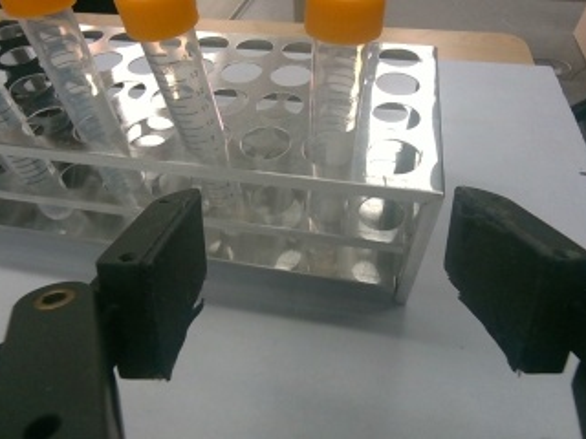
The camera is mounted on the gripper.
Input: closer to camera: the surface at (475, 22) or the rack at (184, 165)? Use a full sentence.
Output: Comparing the surface at (475, 22) and the rack at (184, 165), the smaller distance from the camera belongs to the rack at (184, 165).
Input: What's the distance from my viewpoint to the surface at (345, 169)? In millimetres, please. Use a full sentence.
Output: The estimated depth of the surface at (345, 169) from the camera is 139 millimetres.
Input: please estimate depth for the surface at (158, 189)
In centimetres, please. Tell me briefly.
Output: The surface at (158, 189) is at a depth of 16.9 centimetres.
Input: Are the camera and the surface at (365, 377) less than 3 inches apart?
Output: Nope.
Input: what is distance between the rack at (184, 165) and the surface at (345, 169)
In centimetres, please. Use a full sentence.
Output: The 3D distance between the rack at (184, 165) and the surface at (345, 169) comes to 5.9 centimetres.
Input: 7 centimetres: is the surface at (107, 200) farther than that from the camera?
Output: Yep.
